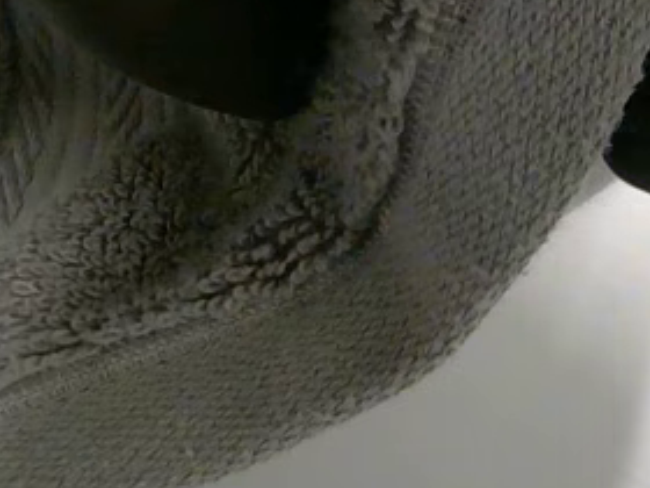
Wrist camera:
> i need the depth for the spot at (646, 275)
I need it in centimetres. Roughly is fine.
~23 cm
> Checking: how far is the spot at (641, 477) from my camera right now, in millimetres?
~182 mm
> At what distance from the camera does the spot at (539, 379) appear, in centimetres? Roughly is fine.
~19 cm
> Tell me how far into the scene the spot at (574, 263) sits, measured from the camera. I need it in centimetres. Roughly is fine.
~22 cm
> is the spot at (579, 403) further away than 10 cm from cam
yes
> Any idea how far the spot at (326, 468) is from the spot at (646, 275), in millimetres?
~105 mm
